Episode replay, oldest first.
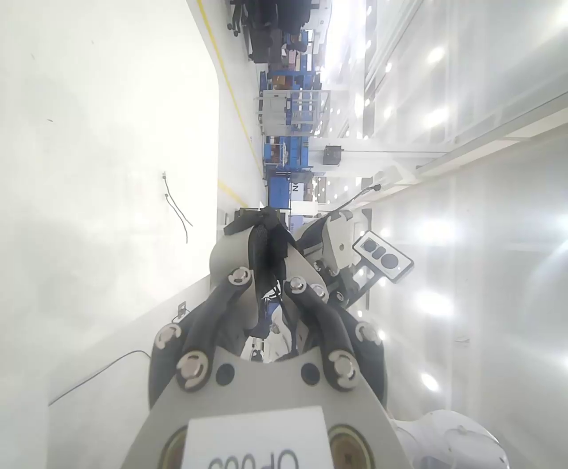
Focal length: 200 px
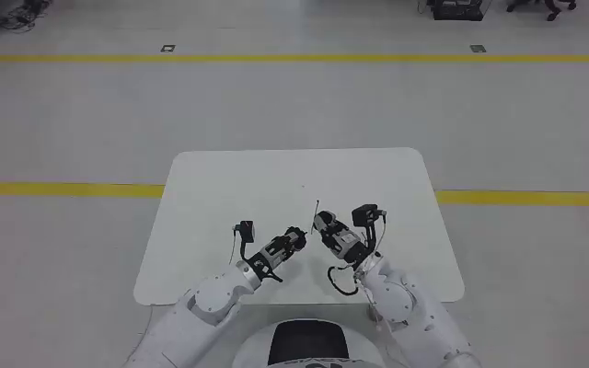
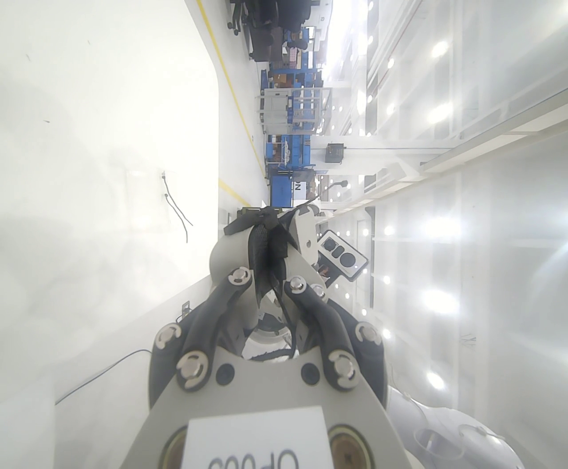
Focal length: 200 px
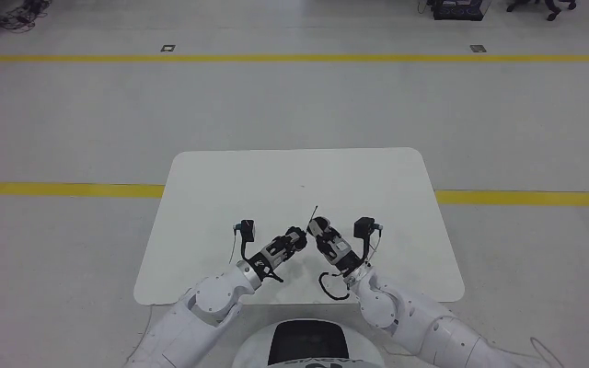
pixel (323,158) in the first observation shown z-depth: 5.42 m
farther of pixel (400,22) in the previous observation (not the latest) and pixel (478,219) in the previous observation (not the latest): Pixel (400,22) in the previous observation (not the latest)
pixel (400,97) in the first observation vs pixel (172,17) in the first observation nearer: Pixel (172,17) in the first observation
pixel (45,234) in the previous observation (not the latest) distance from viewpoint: 0.18 m
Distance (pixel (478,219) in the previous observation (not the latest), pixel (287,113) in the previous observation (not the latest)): 4.52 m
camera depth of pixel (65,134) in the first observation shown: 0.19 m
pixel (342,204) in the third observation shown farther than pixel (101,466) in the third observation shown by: 6.30 m
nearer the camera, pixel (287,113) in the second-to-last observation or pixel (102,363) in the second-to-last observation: Pixel (102,363) in the second-to-last observation
